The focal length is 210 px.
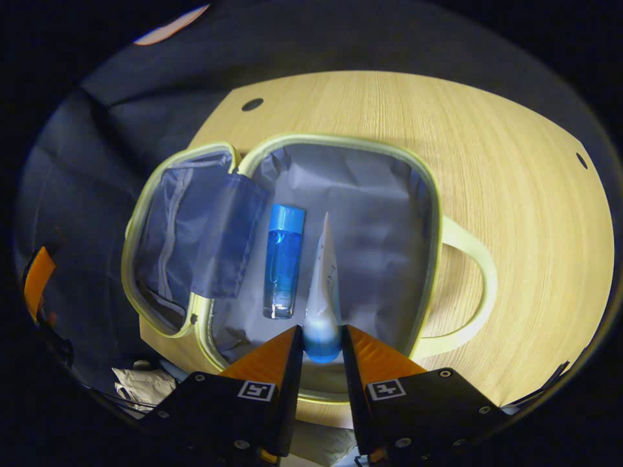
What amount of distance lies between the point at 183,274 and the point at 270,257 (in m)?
0.150

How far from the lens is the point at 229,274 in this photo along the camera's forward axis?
229 mm

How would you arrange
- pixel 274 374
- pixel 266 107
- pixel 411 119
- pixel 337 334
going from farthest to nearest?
1. pixel 266 107
2. pixel 411 119
3. pixel 337 334
4. pixel 274 374

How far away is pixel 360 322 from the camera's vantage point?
0.209 meters

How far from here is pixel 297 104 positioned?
339 mm

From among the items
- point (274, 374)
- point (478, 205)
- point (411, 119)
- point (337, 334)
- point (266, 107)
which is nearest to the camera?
point (274, 374)

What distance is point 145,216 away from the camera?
29.2cm

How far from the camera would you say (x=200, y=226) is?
26.4 cm

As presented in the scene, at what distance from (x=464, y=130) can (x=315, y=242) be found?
1.074 ft

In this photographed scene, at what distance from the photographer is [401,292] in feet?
0.657

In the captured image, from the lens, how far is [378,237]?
0.748 ft

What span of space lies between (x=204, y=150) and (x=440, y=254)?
13.79 inches

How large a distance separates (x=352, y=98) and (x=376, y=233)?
0.300m

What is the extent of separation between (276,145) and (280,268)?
17.0 centimetres

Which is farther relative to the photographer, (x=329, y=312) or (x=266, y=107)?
(x=266, y=107)

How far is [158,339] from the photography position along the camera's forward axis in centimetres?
30.1

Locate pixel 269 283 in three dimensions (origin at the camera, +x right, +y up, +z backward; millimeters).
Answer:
(-48, -64, -227)

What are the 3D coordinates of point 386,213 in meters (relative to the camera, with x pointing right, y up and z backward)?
(0.087, 0.026, -0.230)

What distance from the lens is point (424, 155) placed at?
0.814 ft

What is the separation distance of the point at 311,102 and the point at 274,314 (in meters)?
0.411

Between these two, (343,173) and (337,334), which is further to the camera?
(343,173)

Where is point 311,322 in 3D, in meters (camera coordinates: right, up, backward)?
(0.000, -0.064, -0.122)

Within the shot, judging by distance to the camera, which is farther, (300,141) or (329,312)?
(300,141)
